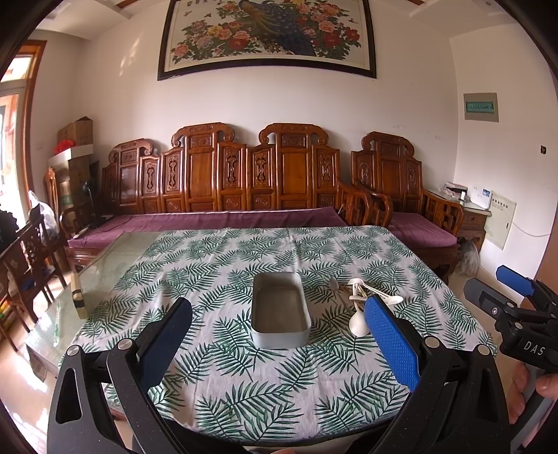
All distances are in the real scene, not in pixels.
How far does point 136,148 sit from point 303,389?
1.968m

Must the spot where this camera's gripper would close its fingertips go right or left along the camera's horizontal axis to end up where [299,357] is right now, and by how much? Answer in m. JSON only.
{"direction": "right", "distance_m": 0.041}

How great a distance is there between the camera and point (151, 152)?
1.452 metres

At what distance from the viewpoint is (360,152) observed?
4.981ft

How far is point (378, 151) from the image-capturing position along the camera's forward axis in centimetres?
150.8

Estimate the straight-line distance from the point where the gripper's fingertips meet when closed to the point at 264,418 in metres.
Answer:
0.294

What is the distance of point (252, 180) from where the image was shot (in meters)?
1.539

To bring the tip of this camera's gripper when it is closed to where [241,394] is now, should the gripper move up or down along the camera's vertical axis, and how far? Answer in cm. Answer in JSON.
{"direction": "down", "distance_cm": 24.3}

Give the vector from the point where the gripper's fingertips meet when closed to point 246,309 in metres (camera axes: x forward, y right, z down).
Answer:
(0.380, -0.081, 0.145)

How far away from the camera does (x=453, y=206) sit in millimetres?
1169

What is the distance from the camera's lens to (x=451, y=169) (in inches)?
62.80

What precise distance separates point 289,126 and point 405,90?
1.156 m

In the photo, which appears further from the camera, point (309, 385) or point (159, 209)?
point (159, 209)

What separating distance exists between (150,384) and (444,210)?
1.823 m

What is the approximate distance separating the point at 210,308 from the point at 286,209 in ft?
3.838

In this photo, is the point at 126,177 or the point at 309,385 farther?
the point at 126,177

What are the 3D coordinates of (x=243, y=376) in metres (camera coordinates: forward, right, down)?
(0.339, -0.065, 0.260)

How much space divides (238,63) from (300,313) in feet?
5.669

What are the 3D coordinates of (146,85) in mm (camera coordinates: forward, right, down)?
(1231, -1131, -1304)

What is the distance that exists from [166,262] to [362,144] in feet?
5.199

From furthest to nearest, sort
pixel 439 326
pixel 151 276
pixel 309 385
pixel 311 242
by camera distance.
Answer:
pixel 311 242 → pixel 151 276 → pixel 439 326 → pixel 309 385

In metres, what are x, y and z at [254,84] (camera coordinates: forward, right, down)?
(1.328, -0.189, -1.170)

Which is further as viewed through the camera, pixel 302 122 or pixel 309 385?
pixel 302 122

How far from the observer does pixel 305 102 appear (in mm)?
1402

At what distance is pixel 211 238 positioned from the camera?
87.4 centimetres

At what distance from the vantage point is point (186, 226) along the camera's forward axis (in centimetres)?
128.7

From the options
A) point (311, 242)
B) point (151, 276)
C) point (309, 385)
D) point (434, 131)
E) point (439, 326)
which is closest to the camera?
point (309, 385)
